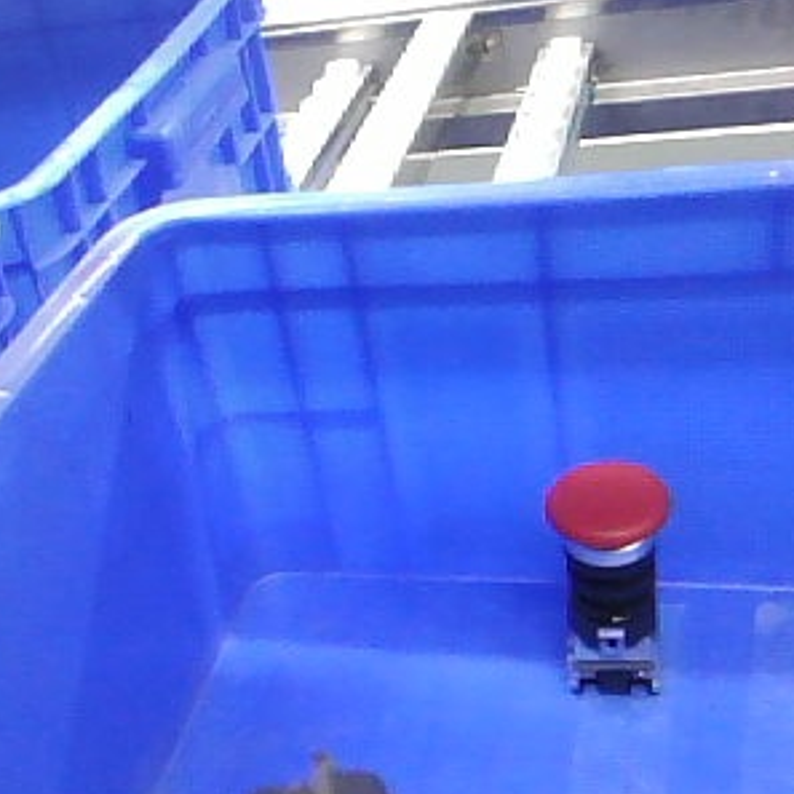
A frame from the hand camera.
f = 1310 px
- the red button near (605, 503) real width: 1.5 inches
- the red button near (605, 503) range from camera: 16.6 inches
